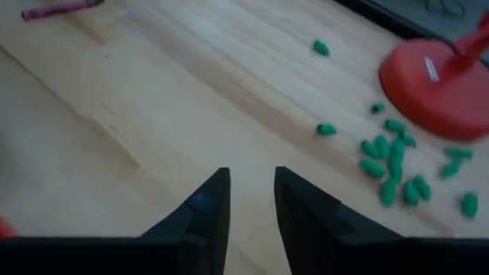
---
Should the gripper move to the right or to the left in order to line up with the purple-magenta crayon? Left
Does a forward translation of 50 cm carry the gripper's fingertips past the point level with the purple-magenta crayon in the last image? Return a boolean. True
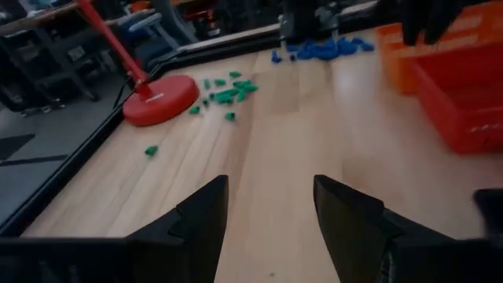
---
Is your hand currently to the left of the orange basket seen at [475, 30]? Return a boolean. True
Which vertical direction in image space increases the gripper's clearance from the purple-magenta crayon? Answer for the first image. Down
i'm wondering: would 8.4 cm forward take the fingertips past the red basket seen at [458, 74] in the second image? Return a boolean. False
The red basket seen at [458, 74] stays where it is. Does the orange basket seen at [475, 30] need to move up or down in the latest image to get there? Down
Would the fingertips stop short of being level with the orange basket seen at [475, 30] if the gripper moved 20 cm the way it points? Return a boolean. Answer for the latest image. True
